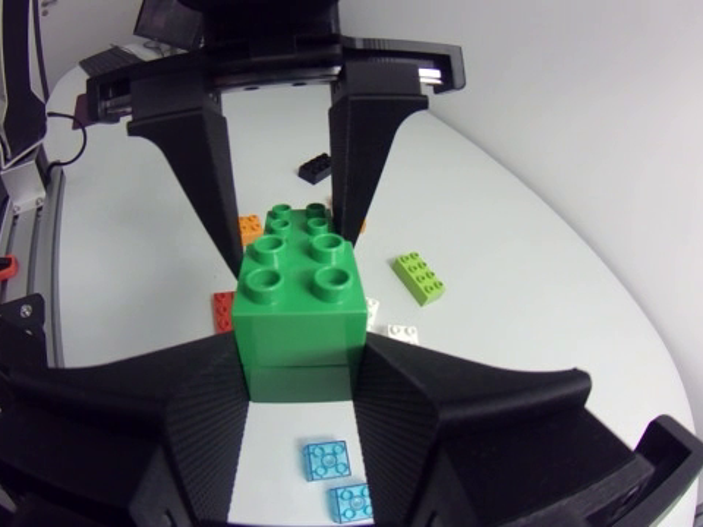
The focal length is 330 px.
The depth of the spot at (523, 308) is 417 mm.
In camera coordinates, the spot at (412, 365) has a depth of 61 mm.
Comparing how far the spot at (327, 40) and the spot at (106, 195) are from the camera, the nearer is the spot at (327, 40).
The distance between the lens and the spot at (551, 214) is 630 mm.
